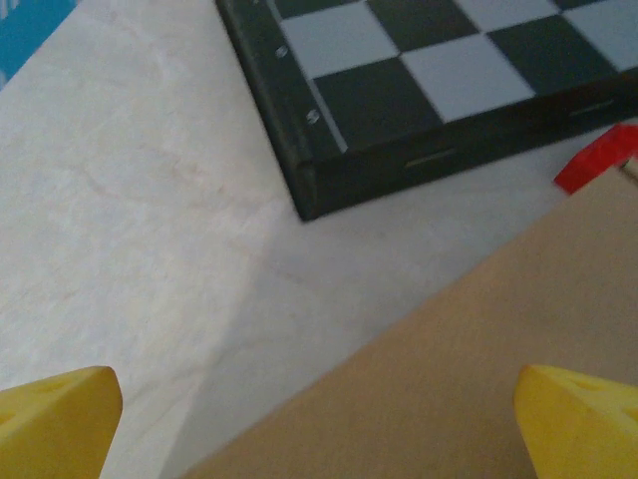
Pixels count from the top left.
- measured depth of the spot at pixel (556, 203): 17.5 cm
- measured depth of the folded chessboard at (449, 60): 16.1 cm
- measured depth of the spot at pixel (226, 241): 17.0 cm
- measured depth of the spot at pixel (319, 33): 16.9 cm
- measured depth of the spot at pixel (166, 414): 13.9 cm
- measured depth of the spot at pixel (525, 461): 9.3 cm
